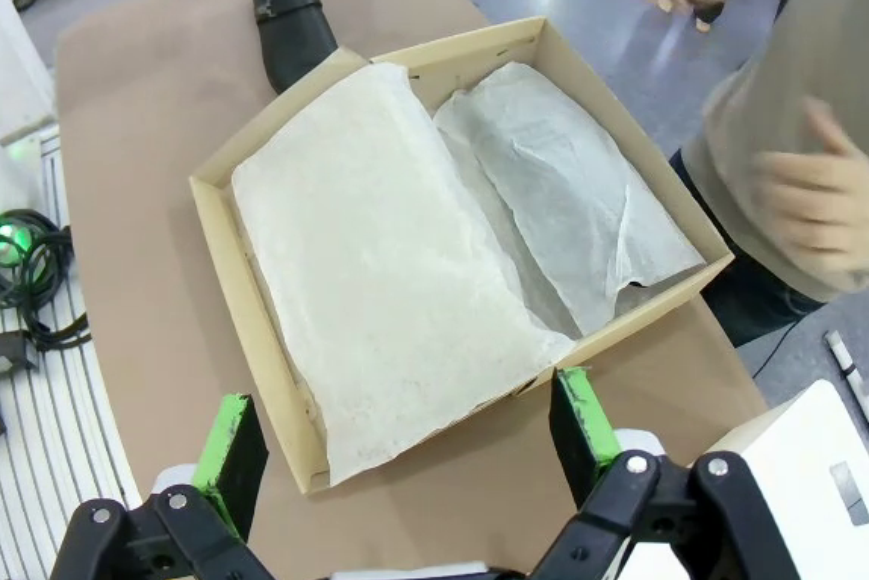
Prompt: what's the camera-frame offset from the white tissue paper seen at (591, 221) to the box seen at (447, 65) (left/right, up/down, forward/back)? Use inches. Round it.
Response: 5 to the left, 7 up and 3 forward

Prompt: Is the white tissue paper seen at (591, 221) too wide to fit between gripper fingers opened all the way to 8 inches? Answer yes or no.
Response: No.

